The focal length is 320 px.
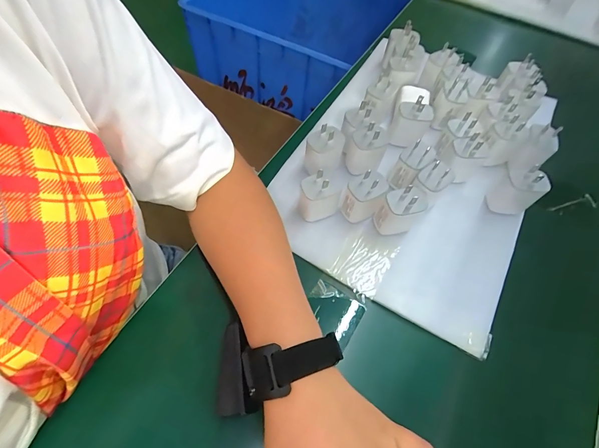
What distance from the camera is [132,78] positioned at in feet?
0.688

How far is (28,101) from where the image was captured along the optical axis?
164 millimetres

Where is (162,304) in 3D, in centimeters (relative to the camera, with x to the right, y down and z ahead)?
(-14.2, 8.4, 33.1)

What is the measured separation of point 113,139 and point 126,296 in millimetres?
120

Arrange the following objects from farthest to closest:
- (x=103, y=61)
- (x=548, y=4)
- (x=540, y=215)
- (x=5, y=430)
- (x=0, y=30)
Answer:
(x=548, y=4) > (x=540, y=215) > (x=5, y=430) > (x=103, y=61) > (x=0, y=30)

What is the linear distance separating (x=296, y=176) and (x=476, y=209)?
222 mm

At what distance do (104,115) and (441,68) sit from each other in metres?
0.402

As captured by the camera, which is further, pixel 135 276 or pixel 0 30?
pixel 135 276

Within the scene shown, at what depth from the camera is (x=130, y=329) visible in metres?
0.319

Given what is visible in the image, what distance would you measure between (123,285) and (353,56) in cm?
103.4

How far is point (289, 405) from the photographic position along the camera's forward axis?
0.213 m

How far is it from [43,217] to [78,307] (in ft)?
0.217

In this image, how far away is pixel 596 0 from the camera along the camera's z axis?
62.9cm

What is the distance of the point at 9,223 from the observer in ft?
0.515

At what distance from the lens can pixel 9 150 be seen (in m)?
0.155

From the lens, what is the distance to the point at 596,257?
0.428 m

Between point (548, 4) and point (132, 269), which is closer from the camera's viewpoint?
point (132, 269)

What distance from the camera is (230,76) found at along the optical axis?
818 millimetres

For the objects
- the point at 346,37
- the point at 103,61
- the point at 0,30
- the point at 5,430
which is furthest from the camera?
the point at 346,37

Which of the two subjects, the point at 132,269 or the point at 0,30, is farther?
the point at 132,269

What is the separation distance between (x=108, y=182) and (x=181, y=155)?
2.55 inches

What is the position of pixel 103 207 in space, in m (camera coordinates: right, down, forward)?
(-0.125, -0.010, 0.203)

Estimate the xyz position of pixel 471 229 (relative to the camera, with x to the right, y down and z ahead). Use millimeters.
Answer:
(212, 7, 392)
